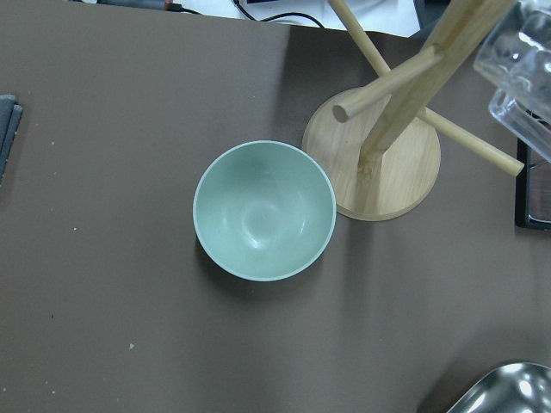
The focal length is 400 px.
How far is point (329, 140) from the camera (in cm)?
43.6
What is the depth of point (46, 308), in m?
0.414
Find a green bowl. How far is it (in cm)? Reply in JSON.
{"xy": [264, 206], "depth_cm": 42.2}
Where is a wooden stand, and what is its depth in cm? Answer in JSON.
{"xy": [383, 172], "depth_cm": 42.8}
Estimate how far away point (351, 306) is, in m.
0.413
